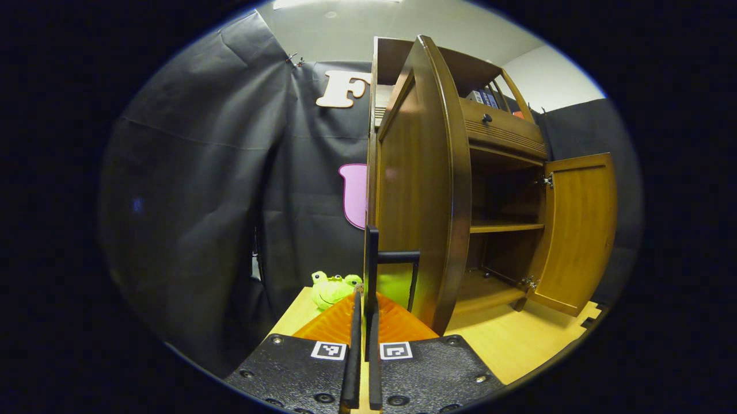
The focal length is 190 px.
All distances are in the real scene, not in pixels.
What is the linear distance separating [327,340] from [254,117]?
23.49 inches

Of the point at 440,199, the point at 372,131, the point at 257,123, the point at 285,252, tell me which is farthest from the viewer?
the point at 285,252

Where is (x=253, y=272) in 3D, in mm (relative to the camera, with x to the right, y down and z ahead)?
(-373, 232, 484)

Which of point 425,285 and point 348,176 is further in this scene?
point 348,176

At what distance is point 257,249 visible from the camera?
0.496 metres

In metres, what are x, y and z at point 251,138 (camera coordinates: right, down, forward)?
(-0.319, -0.225, 0.396)

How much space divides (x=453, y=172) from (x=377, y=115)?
26.1 cm

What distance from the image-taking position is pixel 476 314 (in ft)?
1.297

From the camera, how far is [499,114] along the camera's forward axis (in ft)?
1.016

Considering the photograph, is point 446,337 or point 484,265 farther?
point 484,265

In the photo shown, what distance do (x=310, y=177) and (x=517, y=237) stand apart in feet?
2.490

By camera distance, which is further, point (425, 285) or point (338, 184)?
point (338, 184)

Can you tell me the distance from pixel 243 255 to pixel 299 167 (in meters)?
0.385

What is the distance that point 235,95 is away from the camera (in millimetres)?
308

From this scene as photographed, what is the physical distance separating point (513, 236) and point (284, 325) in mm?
770

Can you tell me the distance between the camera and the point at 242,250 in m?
0.394

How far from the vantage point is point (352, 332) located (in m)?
0.075

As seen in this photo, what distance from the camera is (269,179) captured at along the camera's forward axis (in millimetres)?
522

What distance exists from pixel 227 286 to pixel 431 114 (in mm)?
545

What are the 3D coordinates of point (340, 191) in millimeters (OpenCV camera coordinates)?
(-93, -75, 629)

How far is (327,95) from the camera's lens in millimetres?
611

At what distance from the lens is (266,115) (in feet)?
1.457

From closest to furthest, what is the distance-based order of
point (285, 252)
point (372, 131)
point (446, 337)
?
point (446, 337) → point (372, 131) → point (285, 252)
